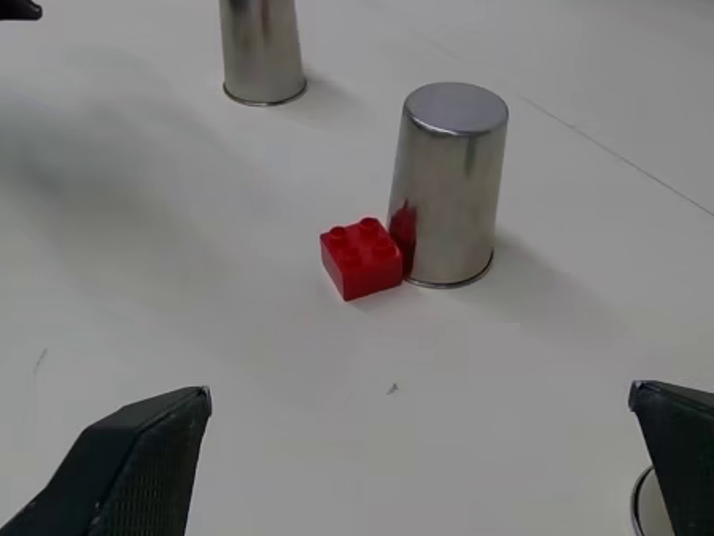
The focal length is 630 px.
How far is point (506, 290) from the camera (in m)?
0.303
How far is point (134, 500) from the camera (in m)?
0.071
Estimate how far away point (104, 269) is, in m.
0.309
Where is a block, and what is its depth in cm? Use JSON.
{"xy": [361, 260], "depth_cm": 28.9}
